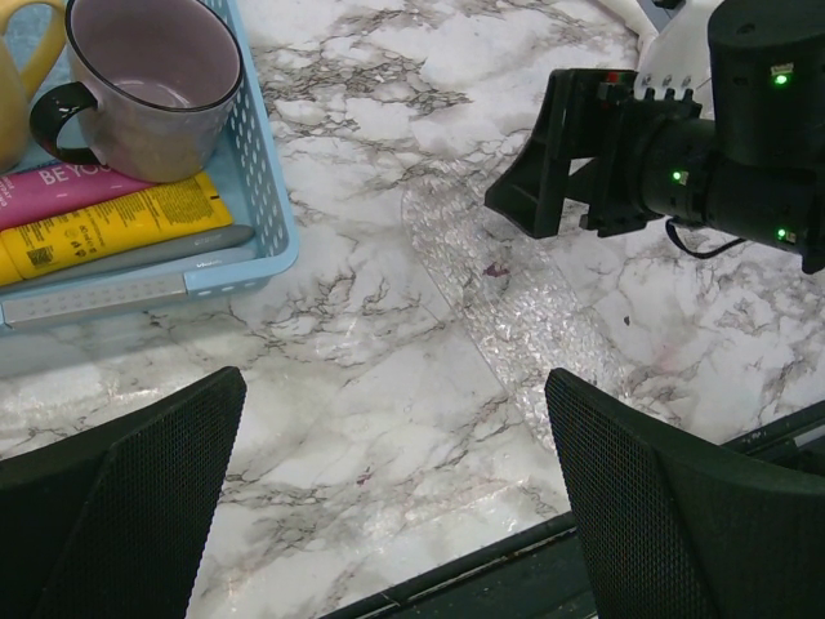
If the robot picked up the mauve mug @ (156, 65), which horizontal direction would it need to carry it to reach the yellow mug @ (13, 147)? left
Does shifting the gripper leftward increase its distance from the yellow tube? nope
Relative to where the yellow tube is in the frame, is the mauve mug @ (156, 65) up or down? up
